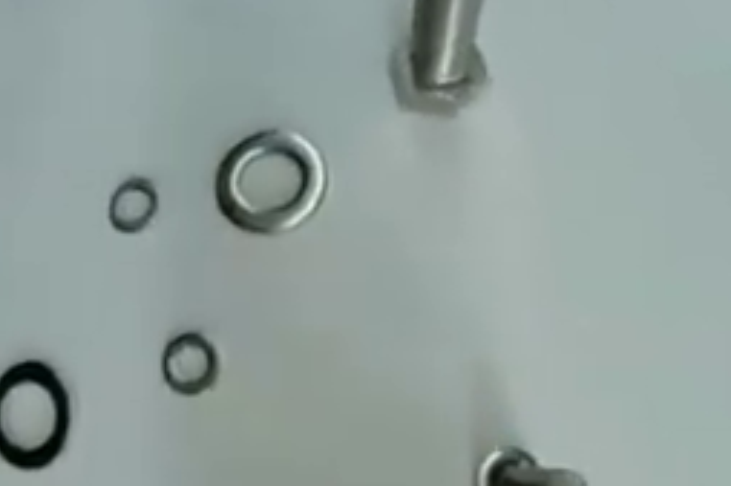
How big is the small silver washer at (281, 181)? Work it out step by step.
Real span: about 3.6 cm
Edge pixels: (217, 181), (326, 181)
Apparent span = 326 - 217 = 109 px
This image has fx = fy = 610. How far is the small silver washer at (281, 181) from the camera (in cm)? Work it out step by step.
Distance = focal length * real span / apparent span = 610 * 3.6 / 109 = 20.1 cm
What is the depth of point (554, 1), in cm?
21.1
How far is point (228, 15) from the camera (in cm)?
21.0
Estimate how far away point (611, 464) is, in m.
0.173
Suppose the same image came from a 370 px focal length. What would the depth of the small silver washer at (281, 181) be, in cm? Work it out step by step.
Distance = focal length * real span / apparent span = 370 * 3.6 / 109 = 12.2 cm
